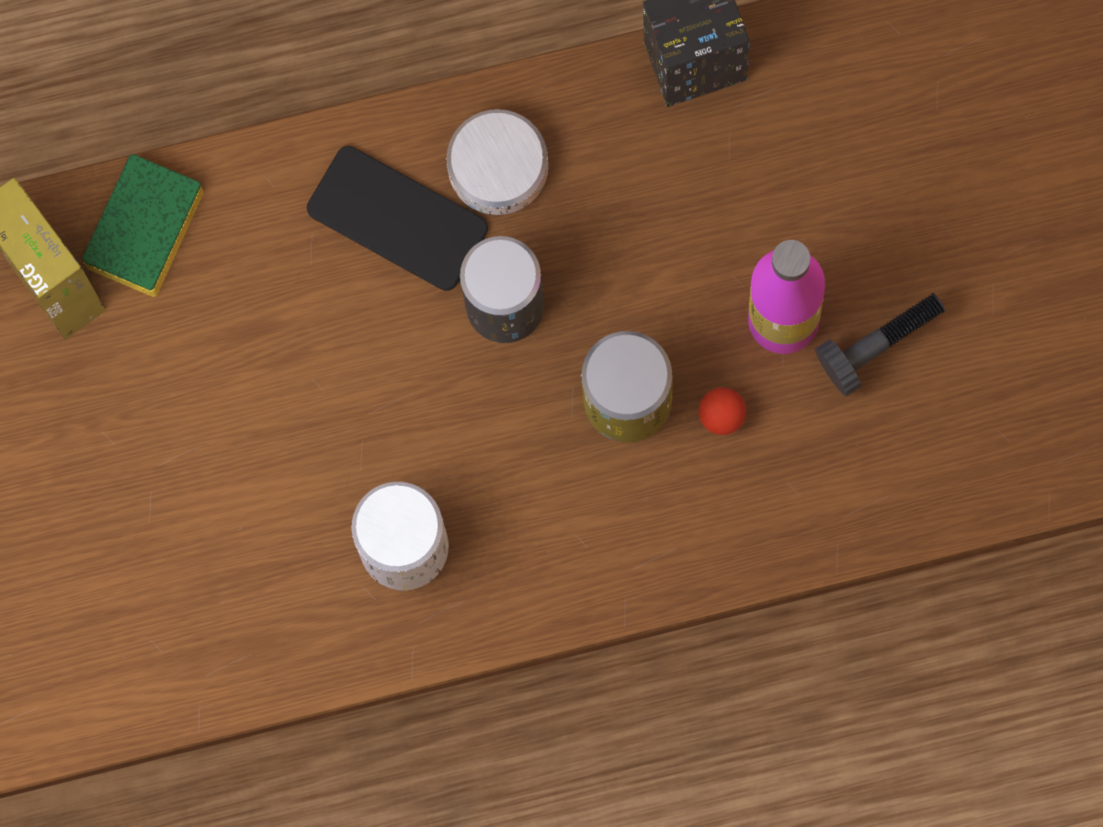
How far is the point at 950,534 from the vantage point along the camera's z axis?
3859mm

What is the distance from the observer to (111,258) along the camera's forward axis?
3.887 meters

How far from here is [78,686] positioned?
3852 millimetres

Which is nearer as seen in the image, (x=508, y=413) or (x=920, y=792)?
(x=508, y=413)

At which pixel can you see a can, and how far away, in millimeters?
(497, 162), 3892 millimeters

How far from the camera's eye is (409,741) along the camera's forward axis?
4.603m

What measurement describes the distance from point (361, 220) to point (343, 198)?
1.00 inches

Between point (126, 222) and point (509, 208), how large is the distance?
322 mm

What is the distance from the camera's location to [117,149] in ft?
15.500

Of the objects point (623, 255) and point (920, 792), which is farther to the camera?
point (920, 792)

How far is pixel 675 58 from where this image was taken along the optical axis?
12.499ft

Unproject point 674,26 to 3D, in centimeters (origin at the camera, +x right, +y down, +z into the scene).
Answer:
(10.1, -31.9, 381.5)

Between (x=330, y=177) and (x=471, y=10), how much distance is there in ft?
2.809

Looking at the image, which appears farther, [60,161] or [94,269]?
[60,161]

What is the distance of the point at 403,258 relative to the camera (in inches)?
153.77

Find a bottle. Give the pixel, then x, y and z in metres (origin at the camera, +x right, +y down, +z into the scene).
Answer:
(786, 299), at (0.189, -0.092, 3.728)

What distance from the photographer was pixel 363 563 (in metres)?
3.835

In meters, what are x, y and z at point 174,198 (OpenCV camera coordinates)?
(-0.317, -0.181, 3.895)

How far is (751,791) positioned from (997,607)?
30.7 centimetres
